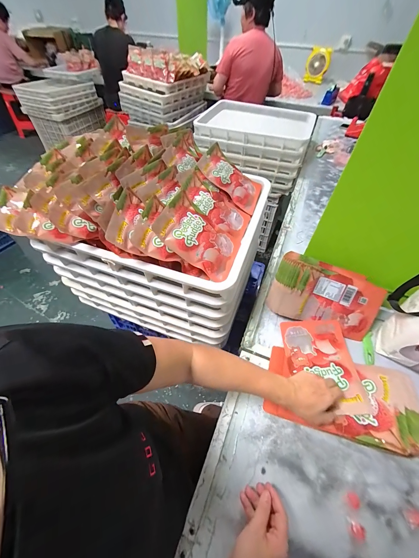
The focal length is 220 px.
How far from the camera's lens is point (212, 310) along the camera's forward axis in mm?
596

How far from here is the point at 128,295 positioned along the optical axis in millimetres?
693

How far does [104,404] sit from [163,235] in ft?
1.122

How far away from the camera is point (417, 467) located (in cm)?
45.6

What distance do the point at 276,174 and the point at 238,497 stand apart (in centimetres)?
134.0

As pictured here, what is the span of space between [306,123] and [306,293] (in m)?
1.212

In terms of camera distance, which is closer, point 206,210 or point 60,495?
point 60,495

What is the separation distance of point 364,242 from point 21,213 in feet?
2.806

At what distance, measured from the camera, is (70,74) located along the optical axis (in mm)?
2001

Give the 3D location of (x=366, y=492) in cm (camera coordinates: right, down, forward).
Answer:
(29.7, 40.6, 42.3)

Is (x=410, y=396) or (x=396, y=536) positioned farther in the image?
(x=410, y=396)

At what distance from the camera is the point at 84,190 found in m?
0.479

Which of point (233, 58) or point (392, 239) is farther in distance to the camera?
point (233, 58)

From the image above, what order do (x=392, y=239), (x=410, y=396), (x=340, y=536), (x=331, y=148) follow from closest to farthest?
(x=340, y=536)
(x=410, y=396)
(x=392, y=239)
(x=331, y=148)

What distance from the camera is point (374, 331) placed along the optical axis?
61.1cm

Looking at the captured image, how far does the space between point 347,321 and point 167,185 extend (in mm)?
605

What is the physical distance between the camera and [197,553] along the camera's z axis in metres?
0.379

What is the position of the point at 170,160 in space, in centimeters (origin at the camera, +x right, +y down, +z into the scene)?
(-10.7, -32.4, 60.8)

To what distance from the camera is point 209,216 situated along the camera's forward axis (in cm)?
59.2

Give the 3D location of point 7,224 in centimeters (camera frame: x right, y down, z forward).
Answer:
(-48.1, -12.9, 53.3)

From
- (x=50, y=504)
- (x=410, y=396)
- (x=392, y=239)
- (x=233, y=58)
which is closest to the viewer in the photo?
(x=50, y=504)

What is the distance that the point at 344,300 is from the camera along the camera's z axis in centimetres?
59.8

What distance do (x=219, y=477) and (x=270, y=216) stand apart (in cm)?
139.2
